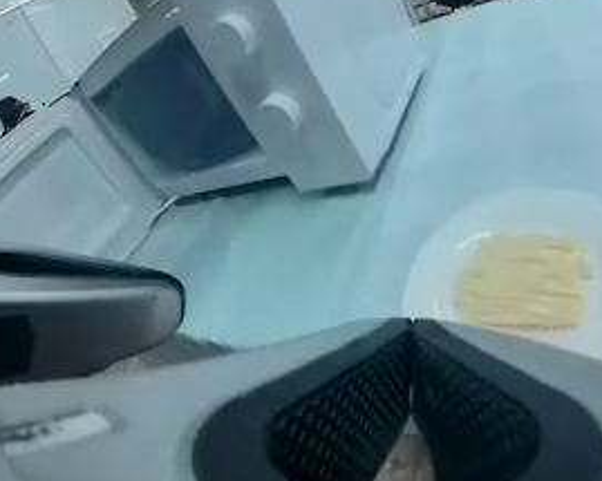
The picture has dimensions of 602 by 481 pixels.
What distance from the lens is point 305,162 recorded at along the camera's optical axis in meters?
0.32

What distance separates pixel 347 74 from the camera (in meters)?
0.27

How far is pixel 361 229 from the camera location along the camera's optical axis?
0.979 feet

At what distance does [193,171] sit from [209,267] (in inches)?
7.15

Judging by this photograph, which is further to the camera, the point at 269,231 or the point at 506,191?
the point at 269,231

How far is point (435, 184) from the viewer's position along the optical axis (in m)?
0.28

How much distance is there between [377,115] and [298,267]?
0.16 meters

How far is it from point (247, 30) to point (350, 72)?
3.97 inches

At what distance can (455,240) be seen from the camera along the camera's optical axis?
215 millimetres

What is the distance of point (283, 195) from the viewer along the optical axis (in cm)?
41.4

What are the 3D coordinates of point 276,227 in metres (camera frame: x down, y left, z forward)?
(-0.014, 0.027, 0.378)

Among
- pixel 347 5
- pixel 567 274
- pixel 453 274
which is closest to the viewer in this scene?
pixel 567 274

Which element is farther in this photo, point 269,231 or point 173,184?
point 173,184

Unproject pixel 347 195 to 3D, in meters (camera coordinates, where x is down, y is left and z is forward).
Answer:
(-0.044, -0.046, 0.342)

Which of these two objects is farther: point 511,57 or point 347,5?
point 511,57

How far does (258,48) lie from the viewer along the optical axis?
238mm

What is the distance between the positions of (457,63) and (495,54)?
6.2cm

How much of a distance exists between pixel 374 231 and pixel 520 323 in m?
0.15

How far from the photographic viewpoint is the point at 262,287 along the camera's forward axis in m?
0.32

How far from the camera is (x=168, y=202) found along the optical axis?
1.962 feet

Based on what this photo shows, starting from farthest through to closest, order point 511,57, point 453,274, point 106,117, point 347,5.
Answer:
point 106,117, point 511,57, point 347,5, point 453,274

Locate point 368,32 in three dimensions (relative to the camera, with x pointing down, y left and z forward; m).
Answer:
(-0.216, -0.060, 0.304)

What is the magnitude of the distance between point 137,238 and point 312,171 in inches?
14.41
